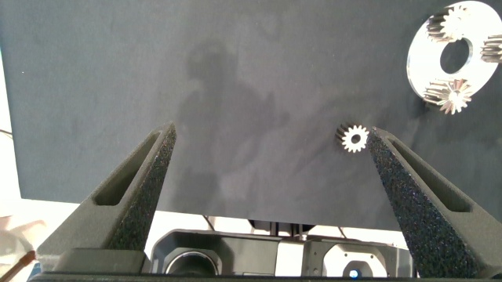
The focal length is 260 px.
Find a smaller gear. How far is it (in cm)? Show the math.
Location: (353, 133)
Opposite edges: (349, 151), (354, 124)
Size in the image = √((354 - 349)² + (151 - 124)²) = 27 px
True size ≈ 4.0 cm
Depth = focal length · true size / size in the image = 260 · 4.0 / 27 = 38.5 cm
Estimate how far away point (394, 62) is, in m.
0.365
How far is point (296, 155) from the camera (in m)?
0.396
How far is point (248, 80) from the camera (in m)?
0.352
